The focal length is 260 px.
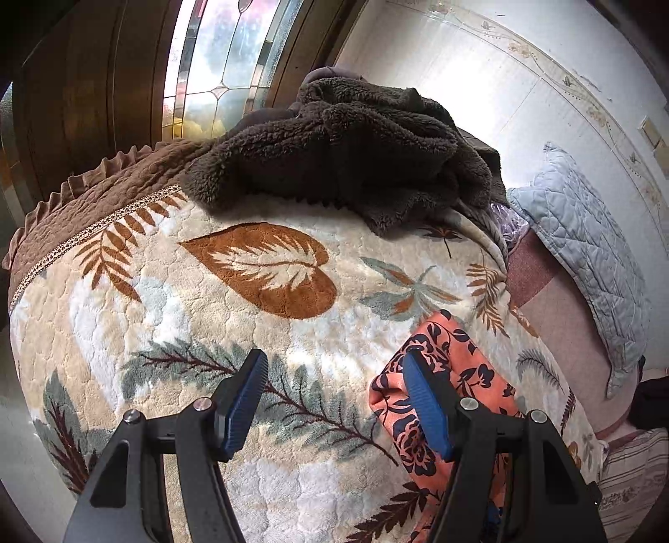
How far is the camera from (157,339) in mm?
172

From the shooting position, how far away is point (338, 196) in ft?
1.123

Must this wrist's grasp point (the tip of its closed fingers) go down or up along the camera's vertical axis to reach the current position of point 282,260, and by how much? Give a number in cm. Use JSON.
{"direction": "up", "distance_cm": 6.3}

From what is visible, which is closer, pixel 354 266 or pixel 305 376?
pixel 305 376

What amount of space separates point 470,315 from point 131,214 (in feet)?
1.521

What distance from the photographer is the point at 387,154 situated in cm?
30.0

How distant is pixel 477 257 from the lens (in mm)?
436

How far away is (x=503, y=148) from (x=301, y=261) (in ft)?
2.462

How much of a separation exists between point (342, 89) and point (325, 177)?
20.0 cm

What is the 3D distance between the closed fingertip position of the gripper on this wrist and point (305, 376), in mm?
94

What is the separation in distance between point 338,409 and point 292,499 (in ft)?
0.296

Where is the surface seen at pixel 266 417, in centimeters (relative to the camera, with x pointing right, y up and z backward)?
(-5.3, -10.3, -17.9)

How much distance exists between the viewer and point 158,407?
0.146 metres

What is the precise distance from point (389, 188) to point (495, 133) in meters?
0.570

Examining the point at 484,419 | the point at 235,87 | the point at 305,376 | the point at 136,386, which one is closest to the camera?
the point at 484,419

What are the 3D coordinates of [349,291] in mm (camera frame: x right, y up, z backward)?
(18, -5, -280)

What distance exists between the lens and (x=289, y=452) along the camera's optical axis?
0.170 meters

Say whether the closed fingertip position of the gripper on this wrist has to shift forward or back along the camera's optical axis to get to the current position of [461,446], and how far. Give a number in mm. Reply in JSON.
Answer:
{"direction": "back", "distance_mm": 73}

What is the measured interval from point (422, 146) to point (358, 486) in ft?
1.327

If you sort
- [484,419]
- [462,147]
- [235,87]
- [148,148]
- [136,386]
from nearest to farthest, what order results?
[484,419] < [136,386] < [148,148] < [462,147] < [235,87]

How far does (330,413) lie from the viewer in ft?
0.660

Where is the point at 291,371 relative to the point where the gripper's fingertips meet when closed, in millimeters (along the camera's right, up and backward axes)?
(-35, -37, -79)

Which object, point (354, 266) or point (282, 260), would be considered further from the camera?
point (354, 266)

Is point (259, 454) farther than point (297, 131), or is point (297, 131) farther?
point (297, 131)

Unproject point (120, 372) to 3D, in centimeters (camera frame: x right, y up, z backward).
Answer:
(-17.0, -6.8, -14.3)

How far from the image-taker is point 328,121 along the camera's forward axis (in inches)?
9.27

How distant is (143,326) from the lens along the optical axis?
0.171m
